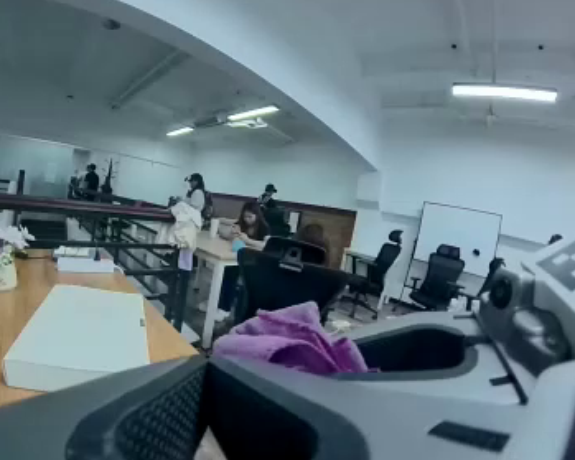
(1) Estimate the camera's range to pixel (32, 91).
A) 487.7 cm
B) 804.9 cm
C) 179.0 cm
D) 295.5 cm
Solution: D
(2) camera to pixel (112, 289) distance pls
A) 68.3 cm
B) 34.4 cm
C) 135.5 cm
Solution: A
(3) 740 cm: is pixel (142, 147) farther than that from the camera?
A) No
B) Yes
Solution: A
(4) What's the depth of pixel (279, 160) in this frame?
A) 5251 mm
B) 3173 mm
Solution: A
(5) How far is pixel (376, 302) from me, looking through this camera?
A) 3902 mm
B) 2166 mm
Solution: A
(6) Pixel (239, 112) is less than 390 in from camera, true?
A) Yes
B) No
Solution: A
